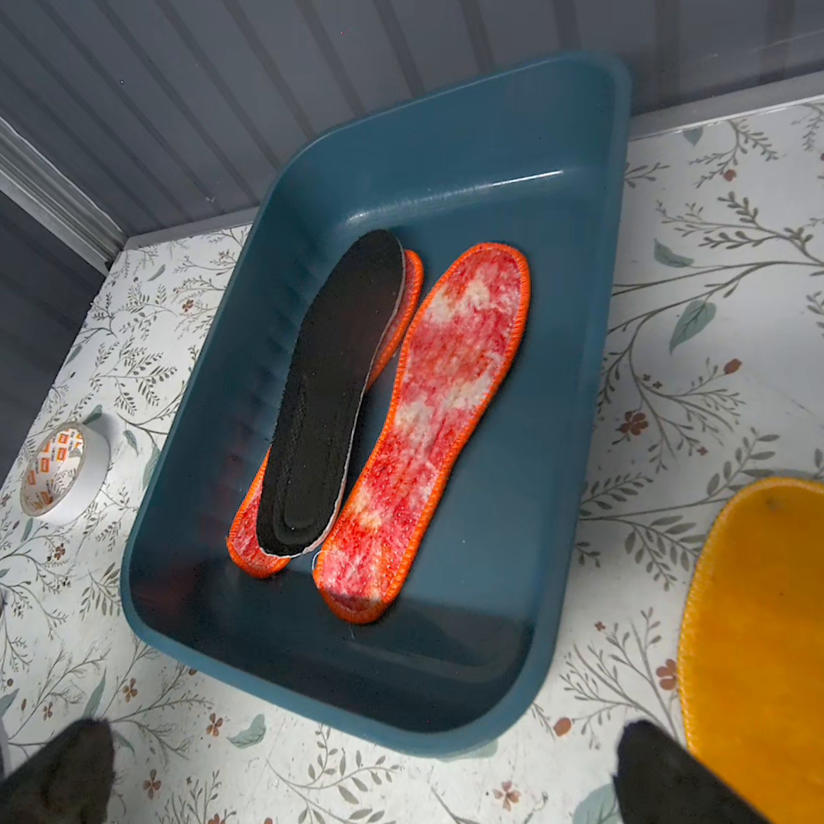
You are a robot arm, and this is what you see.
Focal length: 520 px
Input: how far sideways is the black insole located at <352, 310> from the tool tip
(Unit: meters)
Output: 0.014 meters to the left
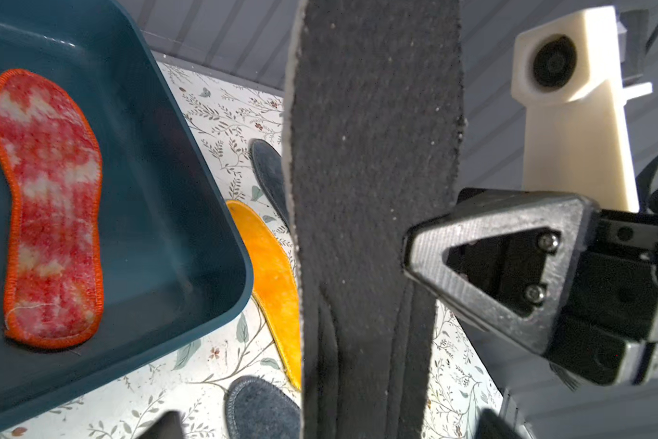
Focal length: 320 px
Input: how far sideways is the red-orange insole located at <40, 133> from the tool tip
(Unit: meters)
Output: 0.239 meters to the left
